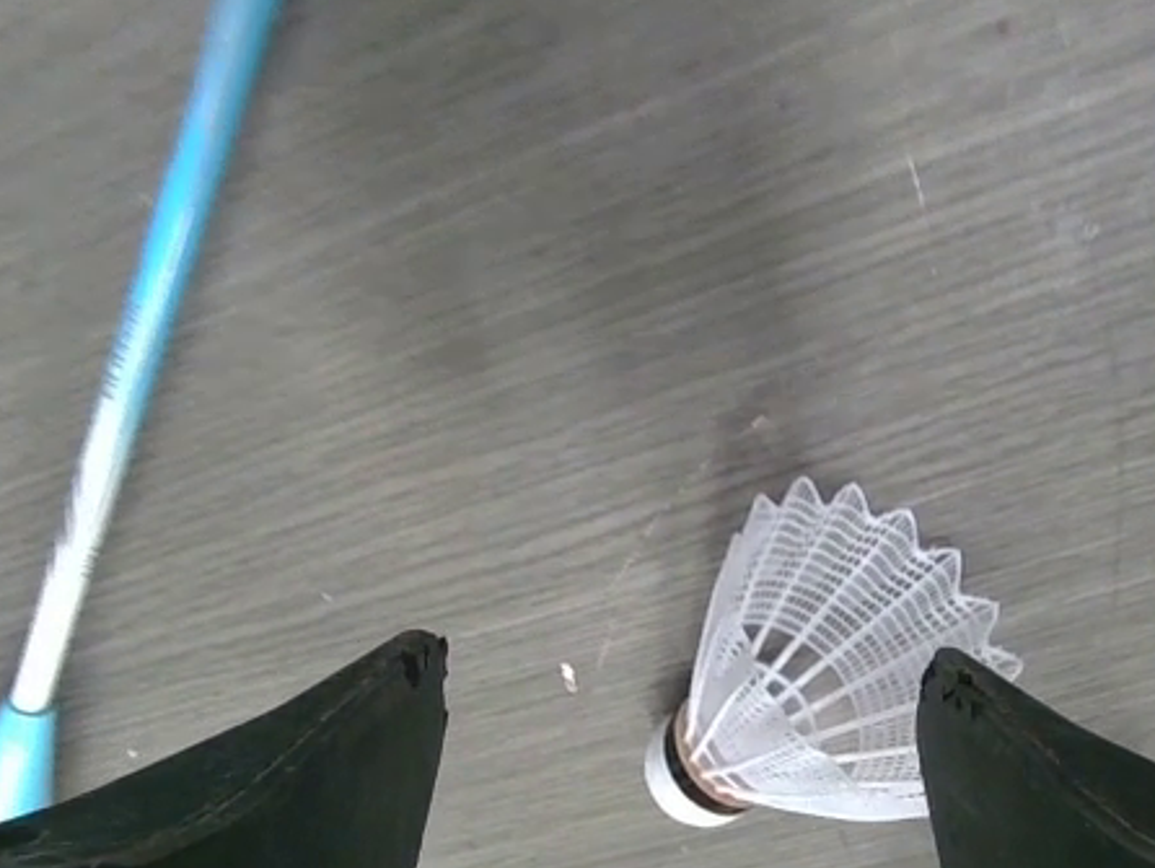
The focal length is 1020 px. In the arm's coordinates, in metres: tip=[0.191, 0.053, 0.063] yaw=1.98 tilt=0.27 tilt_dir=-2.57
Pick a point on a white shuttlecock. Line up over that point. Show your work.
White shuttlecock: at (832, 605)
Spot straight below the gripper: (694, 470)
Gap right in the image ≈ 0.027 m
Gap up in the image ≈ -0.025 m
Image right, in the arm's axes = (cos(yaw), sin(yaw)) = (cos(1.98), sin(1.98)) = (-0.398, 0.917)
Image up, in the arm's axes = (-sin(yaw), cos(yaw)) = (-0.917, -0.398)
Move = gap right × image right + gap up × image up = 0.027 × (-0.398, 0.917) + (-0.025) × (-0.917, -0.398) = (0.012, 0.035) m
Goal = tip + move = (0.191, 0.053) + (0.012, 0.035) = (0.203, 0.088) m
Length of the move = √(0.012² + 0.035²) = 0.037 m
Lined up to begin with (within 0.02 m)? 0.037 ≥ 0.02, so no
